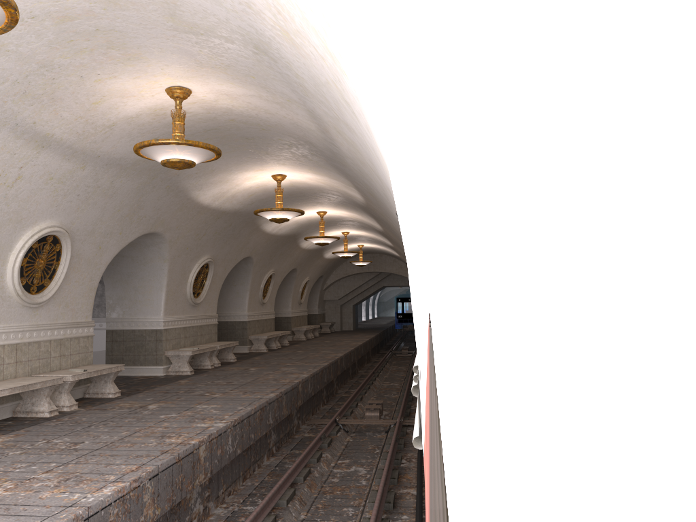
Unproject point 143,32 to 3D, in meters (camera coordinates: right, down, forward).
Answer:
(-1.91, -2.14, 5.65)

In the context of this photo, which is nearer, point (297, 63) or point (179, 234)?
point (297, 63)

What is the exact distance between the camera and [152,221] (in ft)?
36.1

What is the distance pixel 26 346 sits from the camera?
8.44 m

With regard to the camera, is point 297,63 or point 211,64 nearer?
point 297,63

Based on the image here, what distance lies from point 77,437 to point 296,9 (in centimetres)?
560

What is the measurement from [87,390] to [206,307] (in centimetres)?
563

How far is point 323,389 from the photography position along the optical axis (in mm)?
14757

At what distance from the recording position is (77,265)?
9.48 meters

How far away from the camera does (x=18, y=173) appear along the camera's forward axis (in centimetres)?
731

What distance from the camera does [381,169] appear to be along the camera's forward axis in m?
4.74

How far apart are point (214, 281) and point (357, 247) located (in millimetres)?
12470

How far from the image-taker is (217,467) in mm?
6967

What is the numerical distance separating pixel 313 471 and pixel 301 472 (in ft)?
1.31

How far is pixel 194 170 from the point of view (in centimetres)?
1037

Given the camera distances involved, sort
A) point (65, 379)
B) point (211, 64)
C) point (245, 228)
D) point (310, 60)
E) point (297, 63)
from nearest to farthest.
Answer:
point (310, 60) < point (297, 63) < point (211, 64) < point (65, 379) < point (245, 228)

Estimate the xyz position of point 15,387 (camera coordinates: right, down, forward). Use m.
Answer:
(-4.03, 1.53, 7.32)

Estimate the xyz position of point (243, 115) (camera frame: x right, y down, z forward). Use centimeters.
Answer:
(-139, -195, 805)

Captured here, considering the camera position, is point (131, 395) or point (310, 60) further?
point (131, 395)

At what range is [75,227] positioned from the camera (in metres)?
9.02

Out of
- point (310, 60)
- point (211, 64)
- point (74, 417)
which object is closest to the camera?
point (310, 60)

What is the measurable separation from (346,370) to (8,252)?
486 inches

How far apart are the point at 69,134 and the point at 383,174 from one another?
15.0 feet
